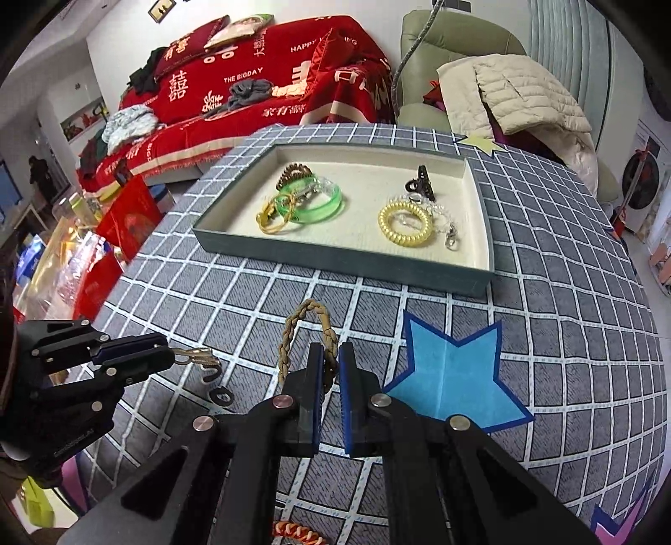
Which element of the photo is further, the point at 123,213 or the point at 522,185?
the point at 123,213

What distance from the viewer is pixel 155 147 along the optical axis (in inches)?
46.72

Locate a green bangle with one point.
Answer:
(321,210)

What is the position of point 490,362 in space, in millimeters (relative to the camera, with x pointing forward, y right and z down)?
(163, 124, 58)

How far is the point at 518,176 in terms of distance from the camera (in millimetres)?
315

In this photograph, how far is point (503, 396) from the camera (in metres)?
0.14

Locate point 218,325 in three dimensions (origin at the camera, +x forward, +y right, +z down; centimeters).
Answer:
(21.2, -9.7, 3.5)

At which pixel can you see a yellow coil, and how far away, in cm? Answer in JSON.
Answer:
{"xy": [405, 224], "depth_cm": 25.5}

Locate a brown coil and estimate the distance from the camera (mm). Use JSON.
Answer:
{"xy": [294, 172], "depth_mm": 335}

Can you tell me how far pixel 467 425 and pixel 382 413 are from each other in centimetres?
2.9

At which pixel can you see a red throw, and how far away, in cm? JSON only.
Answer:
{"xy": [269, 80], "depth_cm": 120.6}

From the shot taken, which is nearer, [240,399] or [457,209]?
[240,399]

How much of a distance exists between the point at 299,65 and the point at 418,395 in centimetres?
172.8

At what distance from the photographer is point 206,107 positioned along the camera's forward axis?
1367 millimetres

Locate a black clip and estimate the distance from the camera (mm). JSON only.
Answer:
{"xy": [422, 182], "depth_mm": 269}

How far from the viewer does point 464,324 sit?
0.608ft

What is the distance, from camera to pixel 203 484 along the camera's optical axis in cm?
4.8

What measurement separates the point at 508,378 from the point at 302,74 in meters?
1.69

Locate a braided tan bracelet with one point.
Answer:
(306, 331)

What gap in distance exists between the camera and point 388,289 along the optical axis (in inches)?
8.47

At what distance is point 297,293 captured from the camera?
0.22 m

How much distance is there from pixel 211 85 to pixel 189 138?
25.16 inches

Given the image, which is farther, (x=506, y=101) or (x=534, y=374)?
(x=506, y=101)
